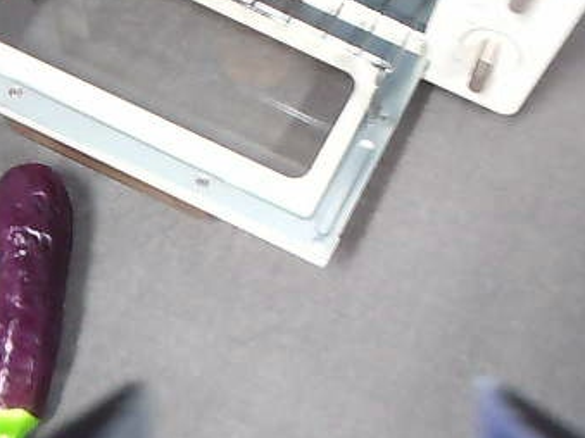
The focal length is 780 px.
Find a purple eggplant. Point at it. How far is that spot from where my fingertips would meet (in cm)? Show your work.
Where the fingertips would meet: pixel (327, 399), depth ≈ 13.4 cm
Purple eggplant: pixel (31, 209), depth ≈ 44.1 cm
Forward = object depth - fingertip depth = 44.1 - 13.4 = 30.7 cm
Right of the fingertips ≈ -16.7 cm
Down from the fingertips ≈ -4.9 cm
Straight-line distance = √(forward² + right² + down²) = √(30.7² + (-16.7)² + (-4.9)²) = 35.3 cm
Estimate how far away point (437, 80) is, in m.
0.510
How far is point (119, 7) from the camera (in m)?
0.541
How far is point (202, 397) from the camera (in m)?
0.456
